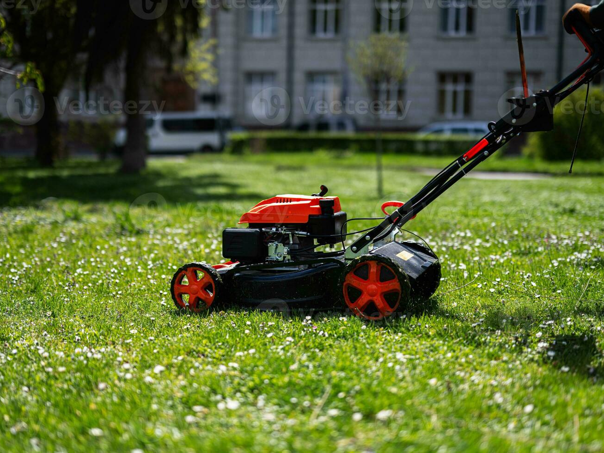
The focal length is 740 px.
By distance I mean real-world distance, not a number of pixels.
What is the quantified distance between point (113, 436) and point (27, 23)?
41.2 feet

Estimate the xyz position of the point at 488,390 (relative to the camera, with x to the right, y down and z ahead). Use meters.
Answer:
(0.94, 0.83, 3.73)

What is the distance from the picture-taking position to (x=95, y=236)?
9176 mm

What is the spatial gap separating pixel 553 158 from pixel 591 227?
15.0 m

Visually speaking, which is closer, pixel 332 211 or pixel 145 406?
pixel 145 406

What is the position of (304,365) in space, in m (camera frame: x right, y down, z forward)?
(0.02, 0.78, 4.12)

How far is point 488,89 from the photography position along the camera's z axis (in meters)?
35.7

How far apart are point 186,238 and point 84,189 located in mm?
7763

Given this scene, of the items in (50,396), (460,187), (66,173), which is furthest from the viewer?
(66,173)

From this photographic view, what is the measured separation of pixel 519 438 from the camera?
3202 millimetres

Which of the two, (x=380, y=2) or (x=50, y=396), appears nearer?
(x=50, y=396)

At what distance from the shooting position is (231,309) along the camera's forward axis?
5.65 meters

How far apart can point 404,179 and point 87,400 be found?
15.0m

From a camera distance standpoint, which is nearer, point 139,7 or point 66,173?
point 139,7

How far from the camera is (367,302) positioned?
5.10 m

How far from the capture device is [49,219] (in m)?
10.7

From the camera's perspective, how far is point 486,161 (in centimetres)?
2338

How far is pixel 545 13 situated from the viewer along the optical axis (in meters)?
34.7

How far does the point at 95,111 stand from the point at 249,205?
87.5 feet

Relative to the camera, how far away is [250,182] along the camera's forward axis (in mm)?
17205

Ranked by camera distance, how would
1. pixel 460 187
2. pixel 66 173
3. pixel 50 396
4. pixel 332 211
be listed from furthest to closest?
pixel 66 173, pixel 460 187, pixel 332 211, pixel 50 396

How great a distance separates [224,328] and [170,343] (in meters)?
0.42

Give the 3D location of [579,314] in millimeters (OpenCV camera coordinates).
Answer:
(1953, 616, 5188)
